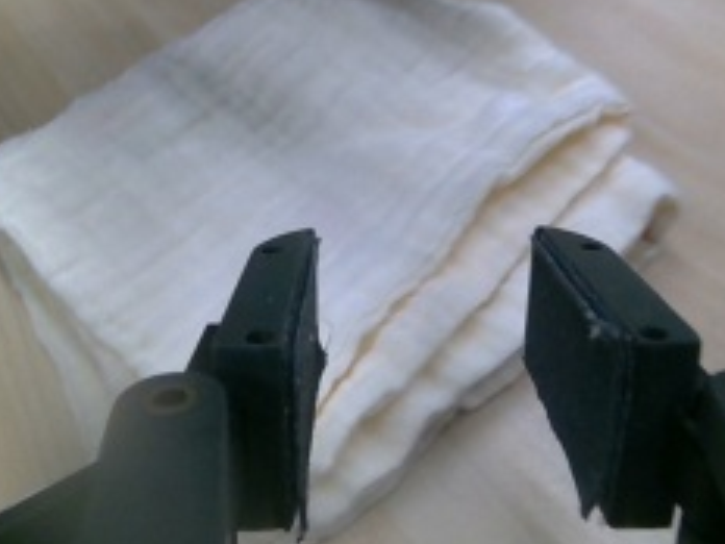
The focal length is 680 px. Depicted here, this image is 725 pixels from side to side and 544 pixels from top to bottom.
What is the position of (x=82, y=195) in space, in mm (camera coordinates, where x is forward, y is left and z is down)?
(181, 75, -21)

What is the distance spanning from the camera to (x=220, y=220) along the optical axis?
17.5cm

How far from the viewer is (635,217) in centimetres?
15.9

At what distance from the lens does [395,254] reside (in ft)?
0.53

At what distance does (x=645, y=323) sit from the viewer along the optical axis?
72 mm

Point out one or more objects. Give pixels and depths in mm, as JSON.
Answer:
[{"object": "cloth", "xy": [329, 164], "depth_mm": 180}]

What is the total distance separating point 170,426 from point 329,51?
0.505 ft

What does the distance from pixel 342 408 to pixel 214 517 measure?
3.71 inches

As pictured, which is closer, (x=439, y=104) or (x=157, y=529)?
(x=157, y=529)

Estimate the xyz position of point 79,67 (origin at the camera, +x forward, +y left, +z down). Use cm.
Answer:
(25.1, 10.6, -7.7)

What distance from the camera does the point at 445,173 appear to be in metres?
0.17

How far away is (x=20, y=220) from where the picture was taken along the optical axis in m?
0.18

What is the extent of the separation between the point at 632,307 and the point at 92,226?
142 mm

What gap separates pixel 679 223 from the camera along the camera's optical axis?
0.17 m

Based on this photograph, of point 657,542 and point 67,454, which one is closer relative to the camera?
point 657,542

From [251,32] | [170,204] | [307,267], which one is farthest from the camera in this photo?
[251,32]

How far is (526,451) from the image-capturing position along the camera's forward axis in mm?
145

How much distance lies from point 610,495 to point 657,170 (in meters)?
0.13
